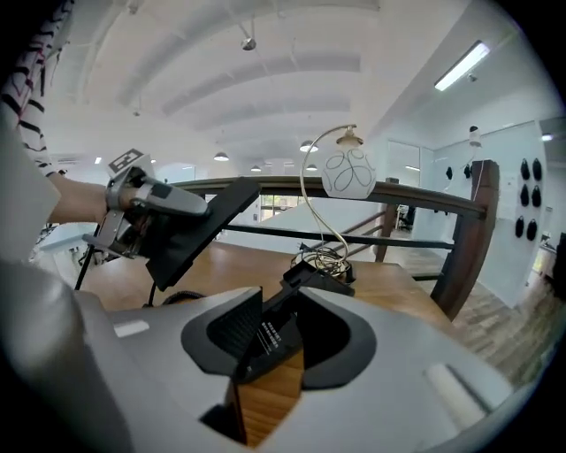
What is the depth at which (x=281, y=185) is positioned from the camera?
547mm

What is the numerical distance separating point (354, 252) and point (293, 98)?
416.8 cm

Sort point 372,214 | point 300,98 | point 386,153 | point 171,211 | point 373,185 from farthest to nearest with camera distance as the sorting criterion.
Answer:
point 300,98, point 386,153, point 372,214, point 373,185, point 171,211

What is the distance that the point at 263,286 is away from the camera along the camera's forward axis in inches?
12.85

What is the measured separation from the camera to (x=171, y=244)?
15.0 centimetres

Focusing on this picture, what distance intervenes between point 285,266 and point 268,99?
4.539m

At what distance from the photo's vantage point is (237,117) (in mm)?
3811

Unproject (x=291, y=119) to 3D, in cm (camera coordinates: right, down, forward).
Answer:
(36.3, -354.5, 388.3)

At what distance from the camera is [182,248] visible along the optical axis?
146 millimetres

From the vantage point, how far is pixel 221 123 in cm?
407.2

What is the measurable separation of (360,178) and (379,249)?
6.783 feet

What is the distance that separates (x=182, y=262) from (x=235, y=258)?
0.340m

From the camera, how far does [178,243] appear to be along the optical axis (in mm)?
150

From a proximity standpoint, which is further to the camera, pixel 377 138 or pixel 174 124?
pixel 174 124

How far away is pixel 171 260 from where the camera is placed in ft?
0.441

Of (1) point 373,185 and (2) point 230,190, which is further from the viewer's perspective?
(1) point 373,185

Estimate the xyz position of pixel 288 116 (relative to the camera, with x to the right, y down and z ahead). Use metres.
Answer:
(0.266, -3.552, 3.761)

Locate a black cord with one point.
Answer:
(172, 300)
